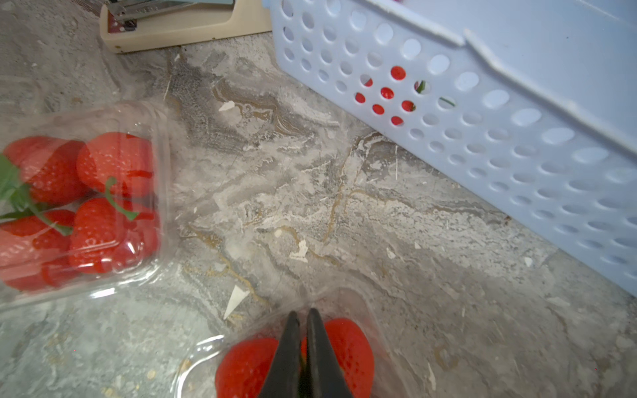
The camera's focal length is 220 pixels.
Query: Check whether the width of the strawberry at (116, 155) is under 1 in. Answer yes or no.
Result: no
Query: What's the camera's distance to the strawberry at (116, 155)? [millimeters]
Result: Depth: 122 mm.
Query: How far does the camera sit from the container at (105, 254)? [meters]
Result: Depth: 0.109 m.
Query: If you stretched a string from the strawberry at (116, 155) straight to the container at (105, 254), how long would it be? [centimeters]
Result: Estimated: 5.0 cm.
